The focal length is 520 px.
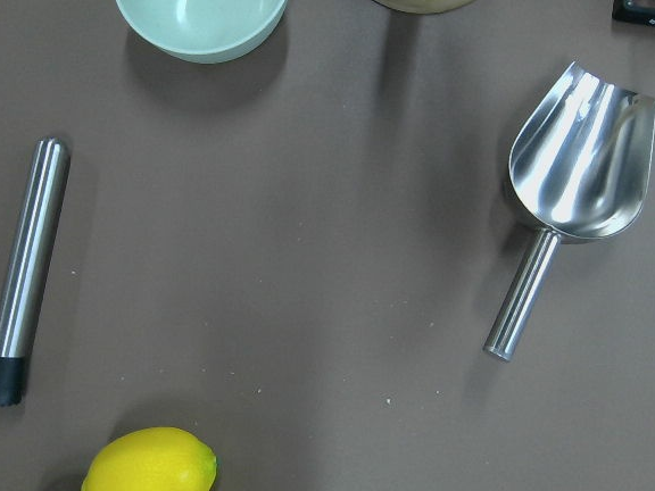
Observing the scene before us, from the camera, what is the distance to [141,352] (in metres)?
0.40

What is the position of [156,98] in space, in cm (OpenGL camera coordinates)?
(-14.1, 12.2, -42.9)

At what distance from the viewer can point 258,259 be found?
0.41m

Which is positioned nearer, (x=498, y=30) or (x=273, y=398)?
(x=273, y=398)

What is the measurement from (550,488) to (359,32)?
380 mm

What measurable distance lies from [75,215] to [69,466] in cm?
19.5

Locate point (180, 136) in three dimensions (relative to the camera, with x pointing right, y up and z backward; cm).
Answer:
(-12.0, 8.9, -42.5)

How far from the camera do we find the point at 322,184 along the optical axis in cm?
41.6

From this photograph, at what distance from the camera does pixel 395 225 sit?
41.1 cm

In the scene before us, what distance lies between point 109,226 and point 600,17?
0.43 meters

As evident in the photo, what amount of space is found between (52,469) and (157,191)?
228 millimetres

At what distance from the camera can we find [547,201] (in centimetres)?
38.2

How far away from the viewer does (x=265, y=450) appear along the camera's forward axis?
1.288 ft

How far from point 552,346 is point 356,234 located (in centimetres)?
16.8

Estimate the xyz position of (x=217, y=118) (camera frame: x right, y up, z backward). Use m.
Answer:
(-0.090, 0.103, -0.426)

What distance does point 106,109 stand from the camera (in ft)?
1.41

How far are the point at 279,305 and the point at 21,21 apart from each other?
33.0cm

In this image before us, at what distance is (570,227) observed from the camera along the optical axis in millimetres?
376

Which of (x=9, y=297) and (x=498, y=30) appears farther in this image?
(x=498, y=30)

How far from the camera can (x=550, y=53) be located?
0.42m
